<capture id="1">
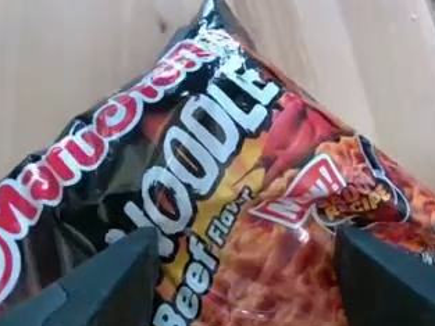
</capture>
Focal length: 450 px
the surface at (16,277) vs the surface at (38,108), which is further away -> the surface at (38,108)
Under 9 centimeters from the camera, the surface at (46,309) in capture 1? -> yep
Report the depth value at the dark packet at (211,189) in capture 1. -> ~11.0 centimeters
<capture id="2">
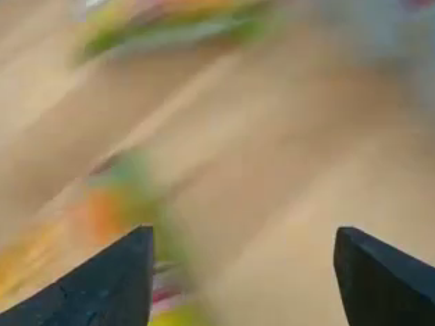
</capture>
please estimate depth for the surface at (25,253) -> ~20.9 centimeters
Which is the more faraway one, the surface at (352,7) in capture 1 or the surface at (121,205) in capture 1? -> the surface at (352,7) in capture 1
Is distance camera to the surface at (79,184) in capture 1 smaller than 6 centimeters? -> nope
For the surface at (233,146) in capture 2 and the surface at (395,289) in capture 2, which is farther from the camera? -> the surface at (233,146) in capture 2
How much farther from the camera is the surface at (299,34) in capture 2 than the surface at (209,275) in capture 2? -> ~4.9 centimeters
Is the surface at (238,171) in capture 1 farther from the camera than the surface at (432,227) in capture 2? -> nope
